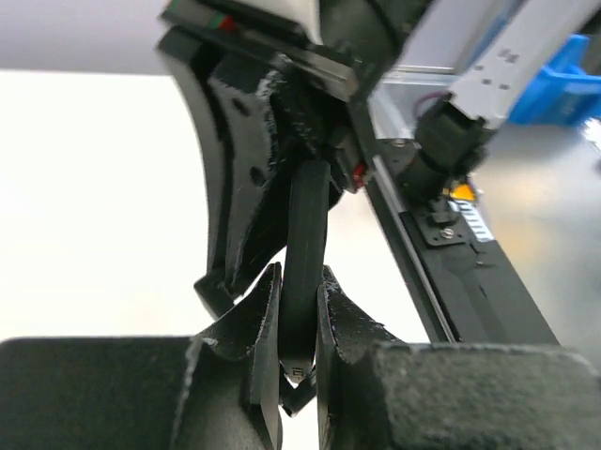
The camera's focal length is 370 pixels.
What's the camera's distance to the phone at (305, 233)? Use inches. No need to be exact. 5
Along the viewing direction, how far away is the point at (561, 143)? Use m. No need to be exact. 0.65
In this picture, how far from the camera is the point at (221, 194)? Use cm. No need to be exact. 17
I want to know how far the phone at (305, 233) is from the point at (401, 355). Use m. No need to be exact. 0.09
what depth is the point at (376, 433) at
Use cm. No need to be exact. 4
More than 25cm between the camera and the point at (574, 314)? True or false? True.
